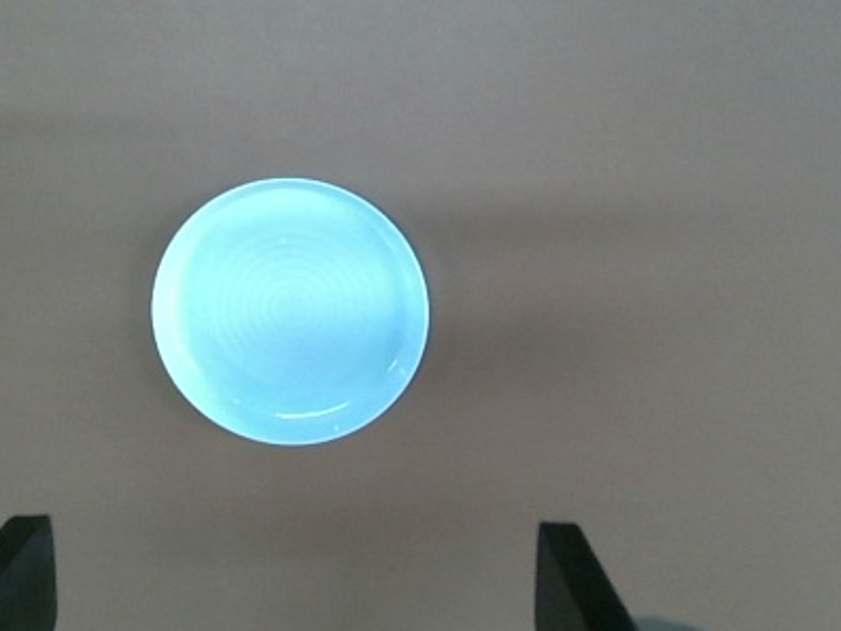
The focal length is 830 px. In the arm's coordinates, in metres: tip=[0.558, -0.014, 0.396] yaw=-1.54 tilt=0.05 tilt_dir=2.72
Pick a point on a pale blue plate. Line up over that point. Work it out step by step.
Pale blue plate: at (289, 313)
Going straight down, the gripper lands at: (349, 235)
Error right in the picture ≈ -0.043 m
Error up in the picture ≈ -0.054 m
Picture right, in the arm's axes = (cos(yaw), sin(yaw)) = (cos(-1.54), sin(-1.54)) = (0.031, -1.000)
Picture up, in the arm's axes = (-sin(yaw), cos(yaw)) = (1.000, 0.031)
Move = error right * picture right + error up * picture up = -0.043 * (0.031, -1.000) + (-0.054) * (1.000, 0.031) = (-0.055, 0.041) m
Target = tip + move = (0.558, -0.014) + (-0.055, 0.041) = (0.503, 0.027) m
Distance to move = sqrt((-0.055)^2 + 0.041^2) = 0.069 m
Lined up before moving (within 0.02 m)? 0.069 >= 0.02, so no
